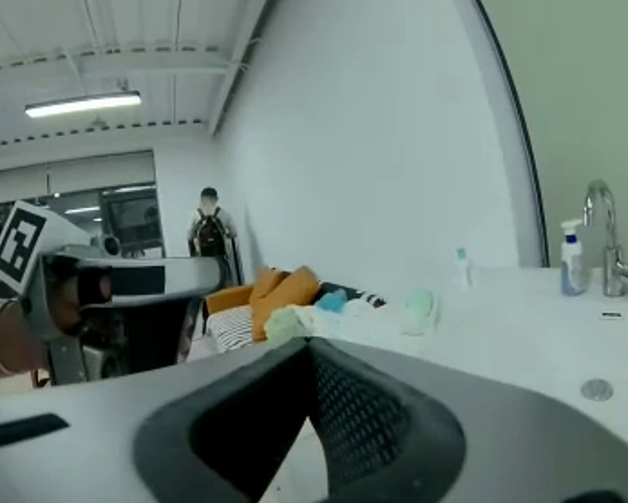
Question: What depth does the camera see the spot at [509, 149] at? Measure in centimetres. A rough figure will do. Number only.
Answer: 64

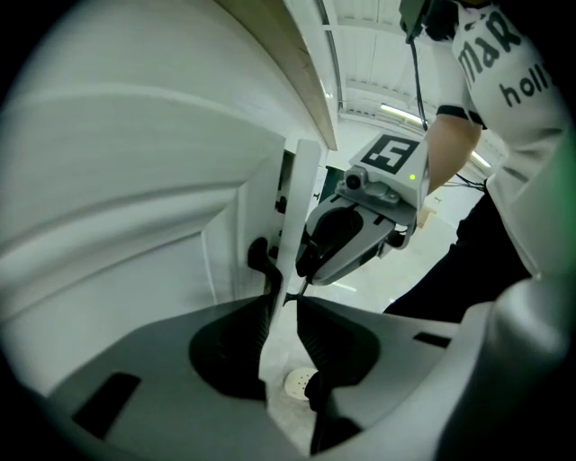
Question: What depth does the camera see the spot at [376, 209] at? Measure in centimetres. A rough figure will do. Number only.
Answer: 12

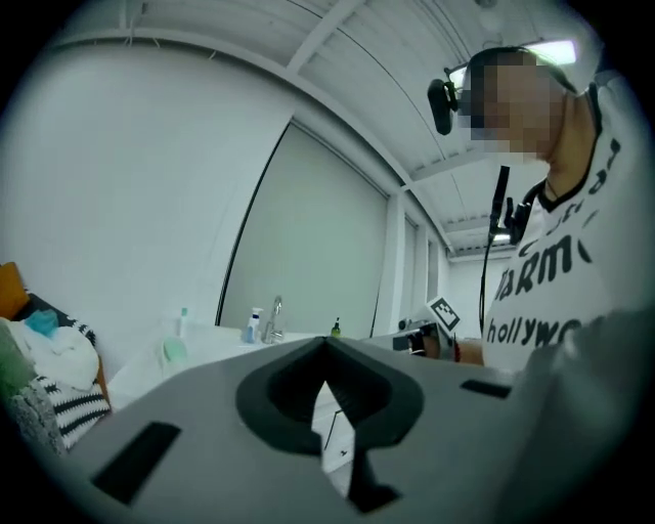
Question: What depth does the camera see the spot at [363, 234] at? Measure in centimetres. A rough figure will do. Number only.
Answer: 161

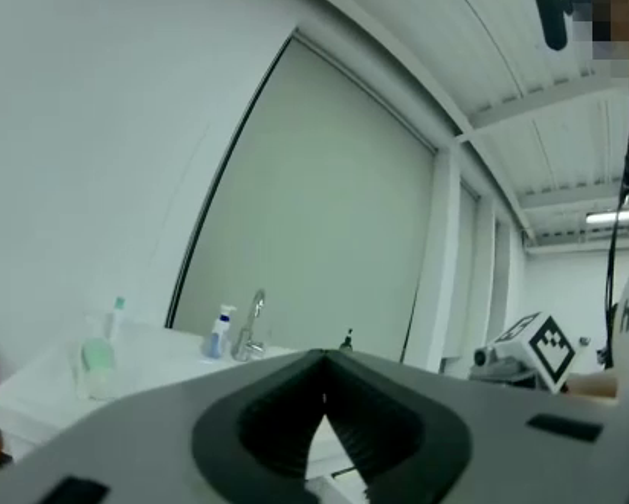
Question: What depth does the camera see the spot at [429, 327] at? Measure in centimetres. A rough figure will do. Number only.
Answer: 150

